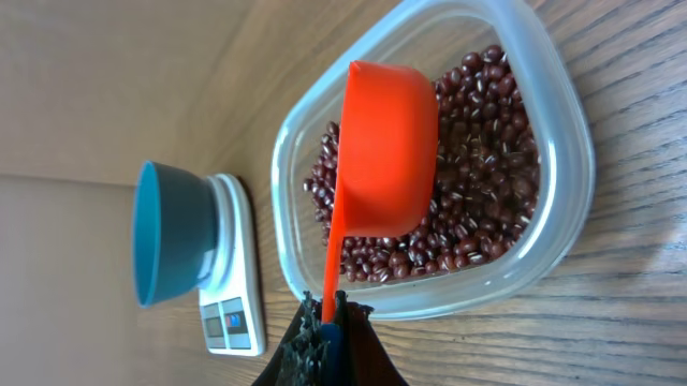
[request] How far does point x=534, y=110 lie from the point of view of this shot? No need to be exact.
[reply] 4 inches
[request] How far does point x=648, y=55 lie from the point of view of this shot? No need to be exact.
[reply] 5 inches
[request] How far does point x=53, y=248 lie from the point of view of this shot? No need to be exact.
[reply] 37 inches
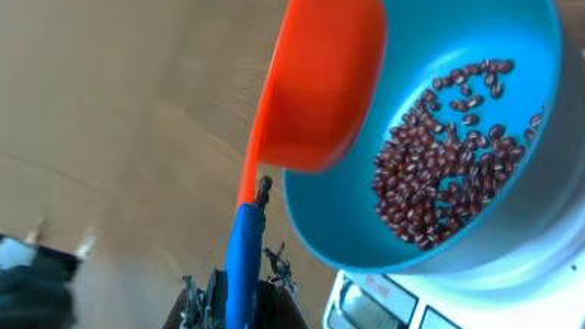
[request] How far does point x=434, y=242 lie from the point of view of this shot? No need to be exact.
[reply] 11 inches
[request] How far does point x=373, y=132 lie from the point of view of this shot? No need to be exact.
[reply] 13 inches
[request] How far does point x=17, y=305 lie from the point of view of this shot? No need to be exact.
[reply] 12 inches
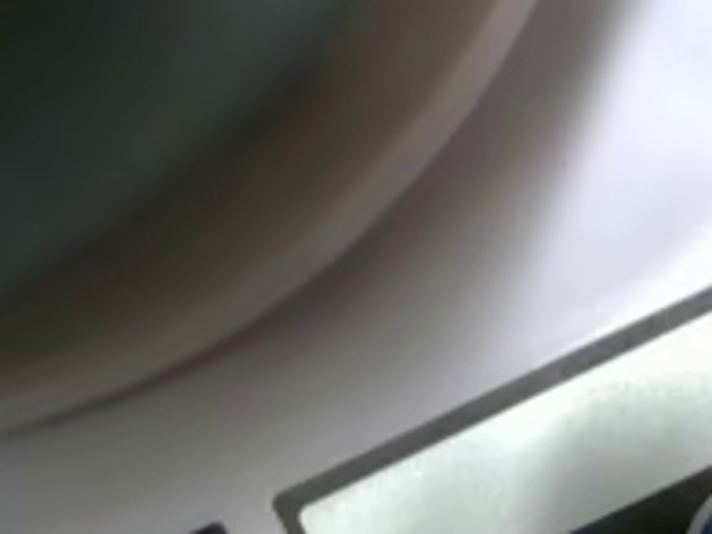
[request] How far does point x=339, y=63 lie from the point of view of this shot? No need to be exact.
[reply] 4 inches
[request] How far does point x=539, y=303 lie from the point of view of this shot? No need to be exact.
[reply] 5 inches
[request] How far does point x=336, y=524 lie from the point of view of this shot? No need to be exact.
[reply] 5 inches
